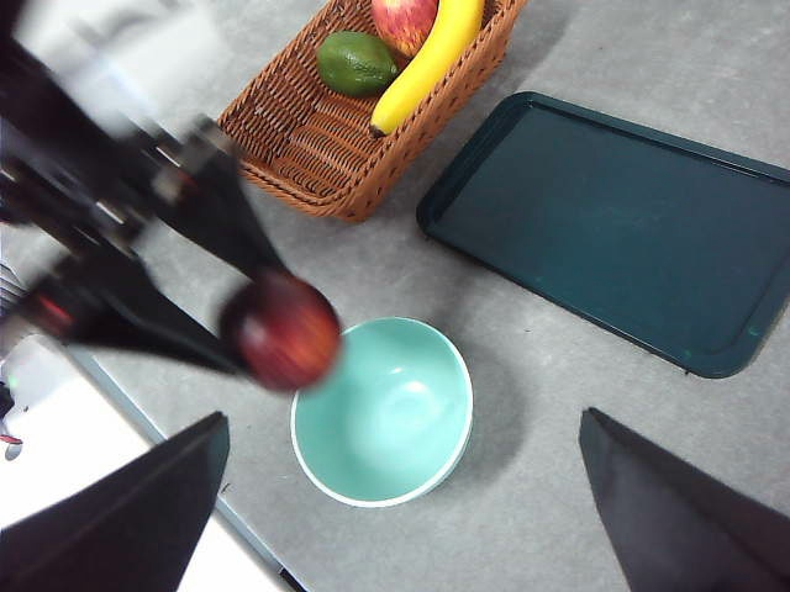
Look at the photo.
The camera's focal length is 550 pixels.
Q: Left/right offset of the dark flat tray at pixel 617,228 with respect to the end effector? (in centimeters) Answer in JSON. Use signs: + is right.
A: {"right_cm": 15.5}
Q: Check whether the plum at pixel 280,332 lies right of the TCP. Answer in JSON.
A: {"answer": false}
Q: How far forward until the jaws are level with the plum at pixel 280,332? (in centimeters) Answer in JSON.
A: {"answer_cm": 10.4}
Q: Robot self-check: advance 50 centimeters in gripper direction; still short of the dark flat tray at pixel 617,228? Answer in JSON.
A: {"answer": false}
